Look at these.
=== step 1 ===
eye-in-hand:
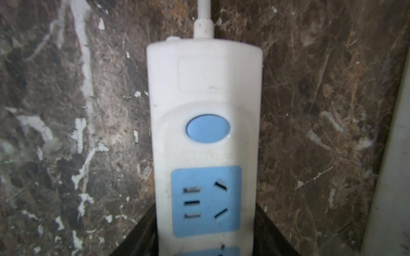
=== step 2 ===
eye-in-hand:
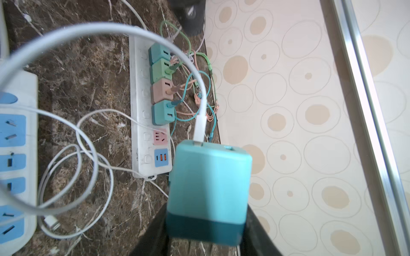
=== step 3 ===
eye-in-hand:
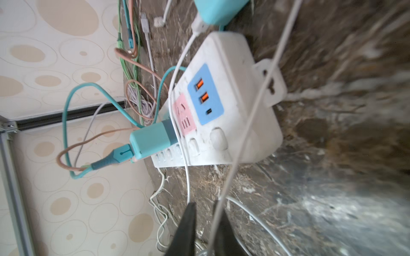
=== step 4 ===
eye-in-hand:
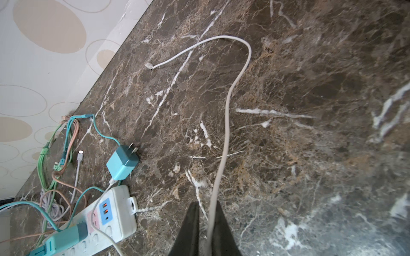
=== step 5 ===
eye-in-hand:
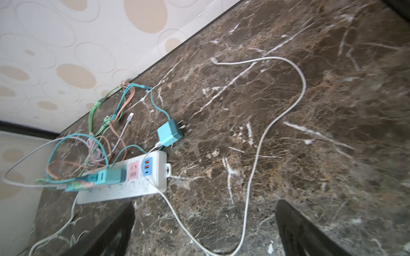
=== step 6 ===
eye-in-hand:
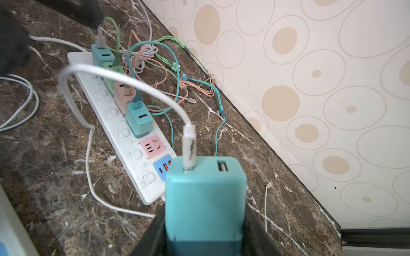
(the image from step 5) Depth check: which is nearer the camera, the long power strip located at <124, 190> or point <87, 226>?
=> long power strip located at <124, 190>
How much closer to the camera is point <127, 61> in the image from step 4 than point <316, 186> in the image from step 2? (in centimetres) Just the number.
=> 10.8
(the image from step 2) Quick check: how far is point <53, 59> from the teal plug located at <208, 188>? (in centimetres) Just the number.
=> 29.8
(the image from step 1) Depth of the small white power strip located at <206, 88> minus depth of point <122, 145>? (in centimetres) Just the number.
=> -2.8
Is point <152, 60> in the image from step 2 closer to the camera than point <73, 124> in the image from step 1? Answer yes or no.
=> No
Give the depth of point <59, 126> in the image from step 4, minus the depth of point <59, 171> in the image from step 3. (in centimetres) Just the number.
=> -11.0
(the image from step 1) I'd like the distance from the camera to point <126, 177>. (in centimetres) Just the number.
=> 9.3
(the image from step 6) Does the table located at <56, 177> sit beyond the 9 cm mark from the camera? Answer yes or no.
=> Yes
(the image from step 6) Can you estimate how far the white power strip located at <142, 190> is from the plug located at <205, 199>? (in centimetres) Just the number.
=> 18.2
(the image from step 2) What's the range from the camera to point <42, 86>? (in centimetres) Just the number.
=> 20.1
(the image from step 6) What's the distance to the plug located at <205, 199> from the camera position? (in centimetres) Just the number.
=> 6.7
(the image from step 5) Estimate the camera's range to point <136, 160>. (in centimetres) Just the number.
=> 32.4
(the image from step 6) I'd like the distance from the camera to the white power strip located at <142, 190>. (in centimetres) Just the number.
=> 21.3
